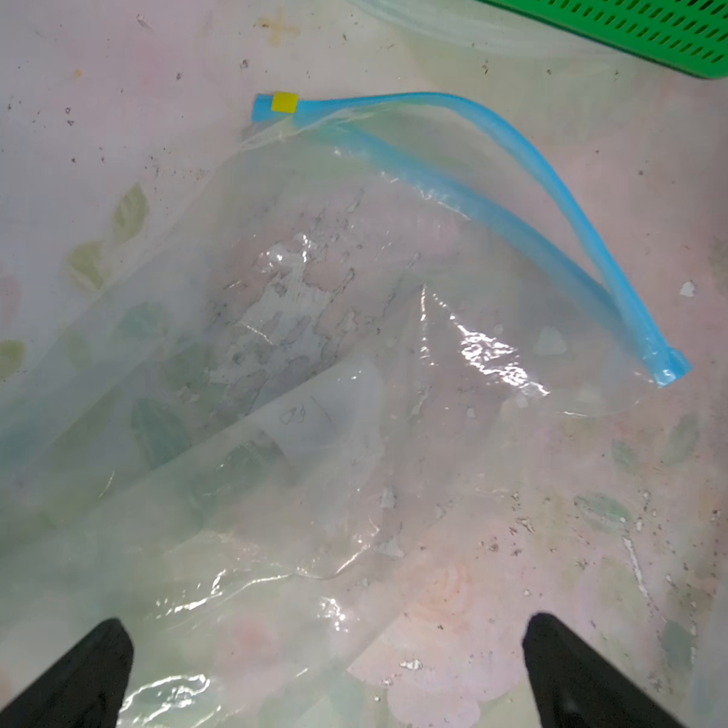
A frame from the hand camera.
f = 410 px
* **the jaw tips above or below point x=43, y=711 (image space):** above
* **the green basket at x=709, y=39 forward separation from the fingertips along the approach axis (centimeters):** 23.6
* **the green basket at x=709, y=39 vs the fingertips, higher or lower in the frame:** higher
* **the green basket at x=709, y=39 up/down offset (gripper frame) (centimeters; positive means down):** -15.1
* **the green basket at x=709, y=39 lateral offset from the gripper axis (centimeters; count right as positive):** 22.3
